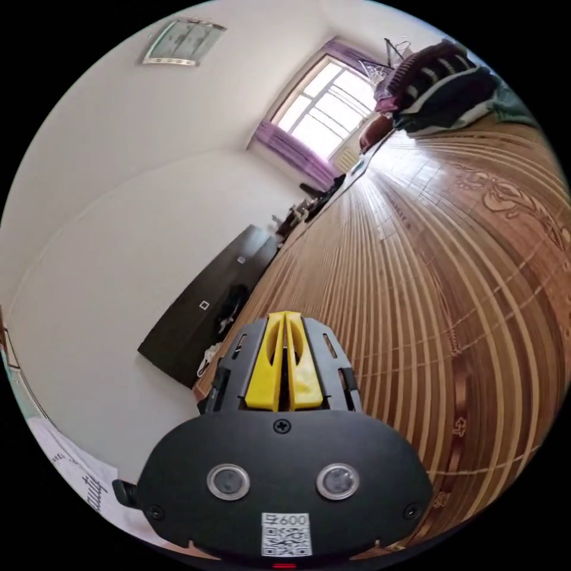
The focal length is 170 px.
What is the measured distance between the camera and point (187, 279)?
1.962 m

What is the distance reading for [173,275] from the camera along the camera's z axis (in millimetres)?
1880

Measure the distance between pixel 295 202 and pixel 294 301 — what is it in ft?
13.883

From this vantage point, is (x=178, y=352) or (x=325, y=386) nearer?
(x=325, y=386)

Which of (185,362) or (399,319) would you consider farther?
(185,362)

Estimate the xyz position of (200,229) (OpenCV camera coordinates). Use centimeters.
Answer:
(-132.8, -104.2, 233.0)

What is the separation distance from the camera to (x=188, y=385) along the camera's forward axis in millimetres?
1457

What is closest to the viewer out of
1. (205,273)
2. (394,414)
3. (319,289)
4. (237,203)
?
(394,414)

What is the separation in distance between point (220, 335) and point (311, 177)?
15.599ft

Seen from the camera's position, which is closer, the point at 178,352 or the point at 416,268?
the point at 416,268

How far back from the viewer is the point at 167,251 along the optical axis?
1.937 meters

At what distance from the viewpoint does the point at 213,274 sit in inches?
85.39

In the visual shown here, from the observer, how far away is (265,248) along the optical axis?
9.134 feet

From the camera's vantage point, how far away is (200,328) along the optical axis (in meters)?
1.788

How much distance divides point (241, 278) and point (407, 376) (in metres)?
2.335

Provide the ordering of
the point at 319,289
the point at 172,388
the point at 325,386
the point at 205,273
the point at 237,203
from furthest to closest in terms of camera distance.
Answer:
1. the point at 237,203
2. the point at 205,273
3. the point at 172,388
4. the point at 319,289
5. the point at 325,386

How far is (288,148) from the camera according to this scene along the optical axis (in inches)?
144.81

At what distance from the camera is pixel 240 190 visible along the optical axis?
317.4 centimetres

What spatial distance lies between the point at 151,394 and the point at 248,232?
9.156 ft

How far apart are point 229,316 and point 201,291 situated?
79.9cm

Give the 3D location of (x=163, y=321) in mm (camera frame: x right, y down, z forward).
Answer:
(-1394, 297, 1626)

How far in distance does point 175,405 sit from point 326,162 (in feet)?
19.155

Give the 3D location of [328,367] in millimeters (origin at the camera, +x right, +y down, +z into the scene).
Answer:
(20, 32, 70)
